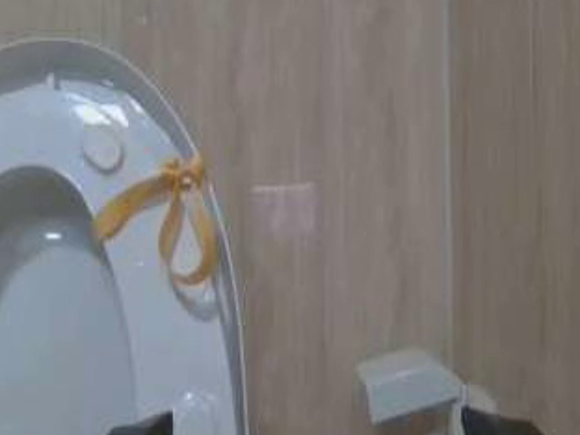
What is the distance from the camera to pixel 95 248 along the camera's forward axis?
1.821 feet

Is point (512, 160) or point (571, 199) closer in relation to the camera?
point (571, 199)

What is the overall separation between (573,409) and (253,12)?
0.554 meters

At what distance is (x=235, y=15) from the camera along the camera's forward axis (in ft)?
2.746

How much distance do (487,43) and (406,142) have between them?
0.160 meters

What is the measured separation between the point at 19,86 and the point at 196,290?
0.260 m

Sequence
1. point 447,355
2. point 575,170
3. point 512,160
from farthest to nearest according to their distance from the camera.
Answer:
point 447,355
point 512,160
point 575,170

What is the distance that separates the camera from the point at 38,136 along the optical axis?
0.546 metres

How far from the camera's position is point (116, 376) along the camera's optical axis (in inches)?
21.53

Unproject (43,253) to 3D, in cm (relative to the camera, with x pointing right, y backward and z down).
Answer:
(-23.2, -56.7, 2.6)

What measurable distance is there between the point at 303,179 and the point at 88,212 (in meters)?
0.347

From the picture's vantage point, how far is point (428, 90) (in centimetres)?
83.2

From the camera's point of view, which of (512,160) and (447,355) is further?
(447,355)

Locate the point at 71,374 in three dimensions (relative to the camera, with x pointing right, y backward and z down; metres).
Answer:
(-0.201, -0.551, 0.108)

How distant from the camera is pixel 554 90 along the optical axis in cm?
54.8

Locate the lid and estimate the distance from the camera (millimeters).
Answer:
[13,402], 546 millimeters

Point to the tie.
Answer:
(175, 212)

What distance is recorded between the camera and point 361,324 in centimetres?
80.9

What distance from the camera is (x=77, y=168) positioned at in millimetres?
534
